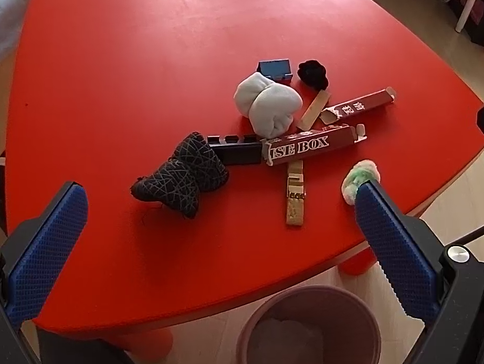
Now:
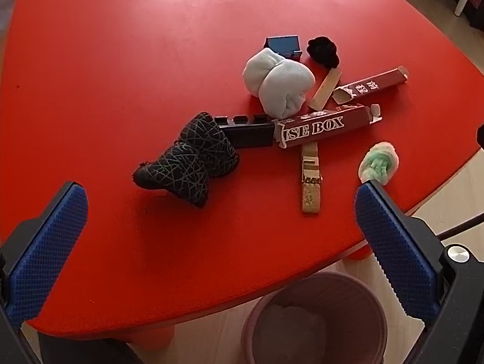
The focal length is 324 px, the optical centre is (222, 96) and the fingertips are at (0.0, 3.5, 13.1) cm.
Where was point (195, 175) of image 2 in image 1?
[186, 189]
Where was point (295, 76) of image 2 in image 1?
[282, 99]
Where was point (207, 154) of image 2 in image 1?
[198, 170]
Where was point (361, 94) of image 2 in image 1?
[347, 115]
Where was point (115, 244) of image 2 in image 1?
[113, 250]
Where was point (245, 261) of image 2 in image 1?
[234, 268]
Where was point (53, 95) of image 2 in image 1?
[59, 114]
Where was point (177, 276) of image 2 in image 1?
[169, 281]
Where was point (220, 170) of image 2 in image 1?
[210, 185]
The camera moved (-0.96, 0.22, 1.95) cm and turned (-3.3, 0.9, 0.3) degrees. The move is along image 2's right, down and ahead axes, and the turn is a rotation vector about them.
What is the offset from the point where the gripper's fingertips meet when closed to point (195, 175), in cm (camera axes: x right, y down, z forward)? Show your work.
Same point in image 1: (186, 189)
Lens distortion: small
With the camera's turn undone = (186, 189) rotated by (3.3, -0.9, -0.3) degrees = (182, 169)
Shift in x = 182 − 195 = -13 px
Pixels from centre = 182 − 222 = -40 px
Depth = (focal length × move right − pixels from centre × move ahead) / shift = (324 × (-0.96) − (-40) × 1.95) / (-13) = (-311.04 − (-78)) / (-13) = -233.04 / (-13) = 17.9 cm
Right of the camera = (x − centre x) × depth / focal length = (195 − 222) × 17.9 / 324 = -1.5 cm
Down from the camera = (y − centre y) × depth / focal length = (175 − 96) × 17.9 / 324 = 4.4 cm
Offset = (right, down, depth) − fingertips = (-1.5, 4.4, 17.9) − (0.0, 3.5, 13.1) = (-1.5, 0.9, 4.8) cm
Would closing now pinch that exact spot? no
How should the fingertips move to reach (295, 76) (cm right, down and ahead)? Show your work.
Same point in image 1: (282, 99)
Lens distortion: small
With the camera's turn undone = (282, 99) rotated by (3.3, -0.9, -0.3) degrees = (277, 80)
Shift in x = 277 − 295 = -18 px
Pixels from centre = 277 − 222 = 55 px
Depth = (focal length × move right − pixels from centre × move ahead) / shift = (324 × (-0.96) − 55 × 1.95) / (-18) = (-311.04 − 107.25) / (-18) = -418.29 / (-18) = 23.2 cm
Right of the camera ≈ 5.4 cm
Down from the camera ≈ -1.5 cm
Offset = (right, down, depth) − fingertips = (5.4, -1.5, 23.2) − (0.0, 3.5, 13.1) = (5.4, -5.0, 10.1) cm
Would closing now pinch that exact spot? no
